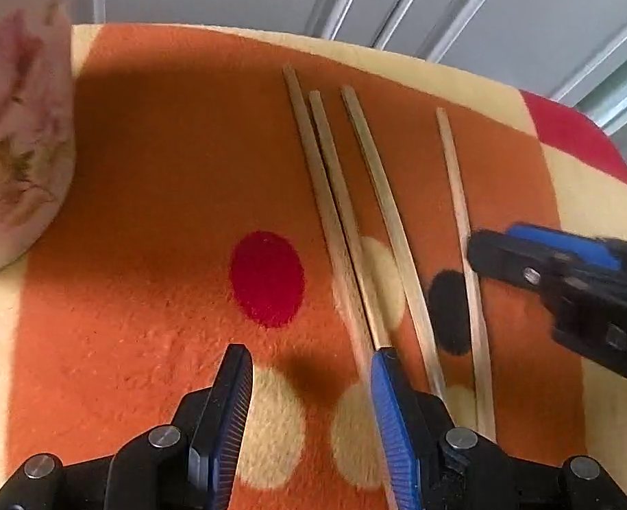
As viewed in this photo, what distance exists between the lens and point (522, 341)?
0.178 m

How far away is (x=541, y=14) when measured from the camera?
449mm

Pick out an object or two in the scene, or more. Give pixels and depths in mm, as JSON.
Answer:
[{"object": "blanket", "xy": [151, 305], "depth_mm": 135}]

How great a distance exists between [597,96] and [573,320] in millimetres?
809

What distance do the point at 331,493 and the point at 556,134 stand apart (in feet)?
0.850

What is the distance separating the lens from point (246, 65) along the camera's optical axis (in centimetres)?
18.4

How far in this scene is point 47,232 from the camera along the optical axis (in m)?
0.132

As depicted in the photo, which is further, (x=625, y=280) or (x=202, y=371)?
(x=202, y=371)

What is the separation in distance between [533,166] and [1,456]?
0.957ft

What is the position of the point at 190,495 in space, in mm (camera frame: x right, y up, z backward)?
(-23, -46, -69)

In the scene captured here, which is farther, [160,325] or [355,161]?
[355,161]

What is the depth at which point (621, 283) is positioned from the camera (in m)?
0.097

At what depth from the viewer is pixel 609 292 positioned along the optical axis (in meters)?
0.091

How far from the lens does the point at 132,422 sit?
12.0 centimetres

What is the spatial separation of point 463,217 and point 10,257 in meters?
0.189

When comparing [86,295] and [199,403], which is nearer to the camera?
[199,403]

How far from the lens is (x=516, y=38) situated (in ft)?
1.634

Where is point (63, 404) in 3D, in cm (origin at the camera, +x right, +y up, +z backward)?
(-8.1, -4.8, -11.4)
